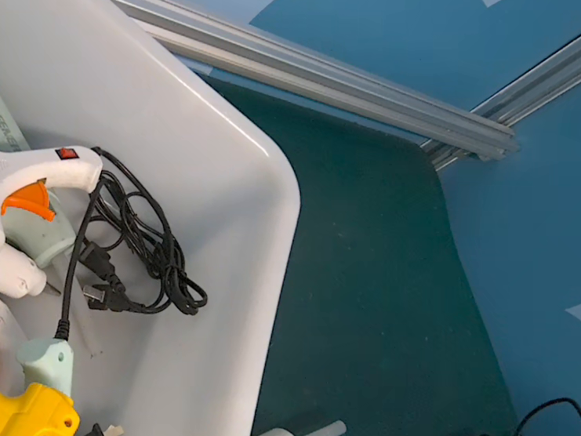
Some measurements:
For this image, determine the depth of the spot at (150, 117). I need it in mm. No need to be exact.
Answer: 384 millimeters
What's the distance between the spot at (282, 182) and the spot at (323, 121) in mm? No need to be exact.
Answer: 325 millimeters
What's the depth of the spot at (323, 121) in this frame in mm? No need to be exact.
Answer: 703 millimeters
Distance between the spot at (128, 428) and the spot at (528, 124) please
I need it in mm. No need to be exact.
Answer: 667 millimeters
